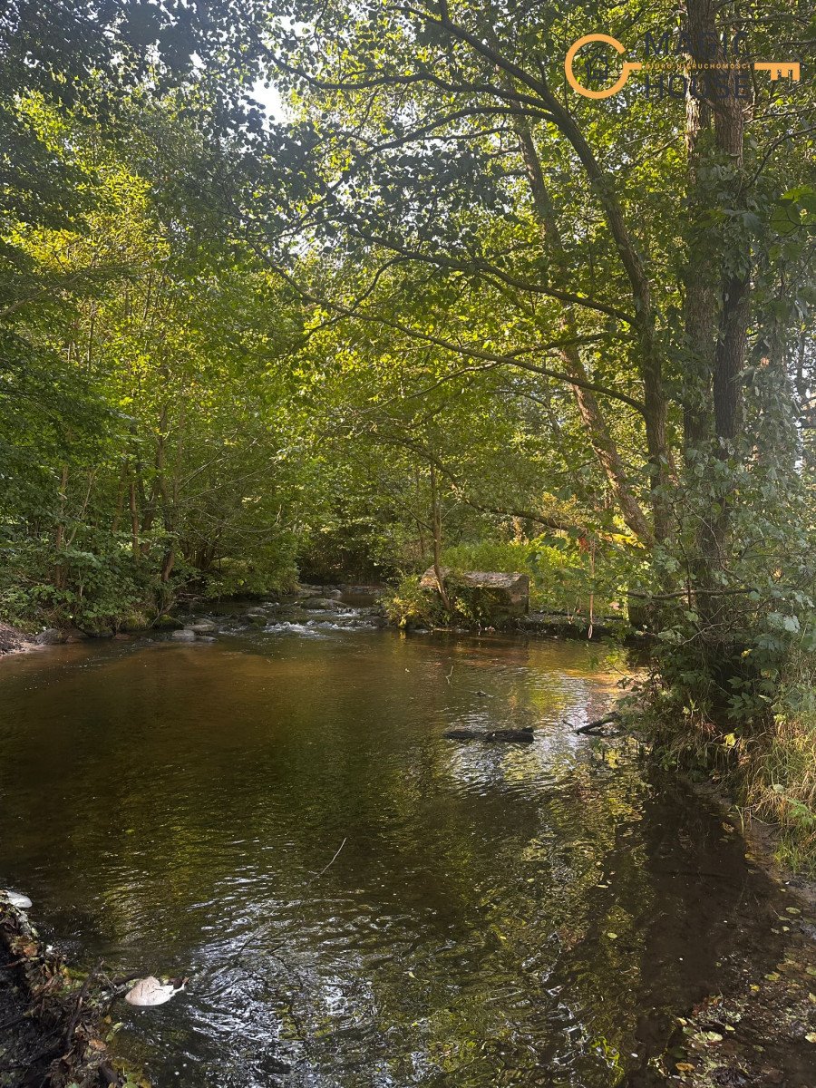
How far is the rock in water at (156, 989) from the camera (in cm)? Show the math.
Edge pixels: (125, 1001), (186, 979)
Physical span ≈ 33.5 cm
Span in pixels = √((186 - 125)² + (1001 - 979)²) = 65 px
Focal length ≈ 680 px
Depth = focal length × physical span / span in pixels = 680 × 33.5 / 65 = 350.5 cm
